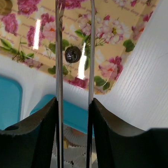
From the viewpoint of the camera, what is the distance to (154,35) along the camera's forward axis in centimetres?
22.8

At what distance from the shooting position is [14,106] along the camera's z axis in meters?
0.322

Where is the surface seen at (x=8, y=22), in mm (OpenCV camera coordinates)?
(-131, -107, 246)

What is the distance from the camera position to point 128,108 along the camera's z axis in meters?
0.285

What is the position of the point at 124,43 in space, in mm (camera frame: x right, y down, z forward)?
(65, -65, 236)

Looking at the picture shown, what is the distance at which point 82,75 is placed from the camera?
26.9cm

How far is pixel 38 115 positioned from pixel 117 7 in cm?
19.7

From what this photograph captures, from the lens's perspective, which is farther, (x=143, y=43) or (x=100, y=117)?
(x=143, y=43)

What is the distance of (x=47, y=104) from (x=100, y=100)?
180 millimetres

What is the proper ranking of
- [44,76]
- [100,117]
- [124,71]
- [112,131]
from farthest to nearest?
1. [44,76]
2. [124,71]
3. [100,117]
4. [112,131]

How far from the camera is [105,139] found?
2.78 inches

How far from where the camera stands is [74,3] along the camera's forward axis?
0.727 feet

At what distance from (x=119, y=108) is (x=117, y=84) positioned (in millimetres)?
53

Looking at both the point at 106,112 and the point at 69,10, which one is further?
the point at 69,10

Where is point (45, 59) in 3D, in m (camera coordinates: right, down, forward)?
(-0.069, -0.045, 0.266)

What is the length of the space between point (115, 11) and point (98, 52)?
66mm

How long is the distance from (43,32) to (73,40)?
2.12 inches

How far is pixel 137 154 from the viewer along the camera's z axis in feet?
0.143

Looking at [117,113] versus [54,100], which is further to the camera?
[117,113]

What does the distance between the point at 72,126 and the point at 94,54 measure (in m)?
0.127

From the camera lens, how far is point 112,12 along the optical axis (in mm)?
221

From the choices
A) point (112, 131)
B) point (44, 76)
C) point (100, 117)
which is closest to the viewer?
point (112, 131)

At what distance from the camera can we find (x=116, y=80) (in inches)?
9.78
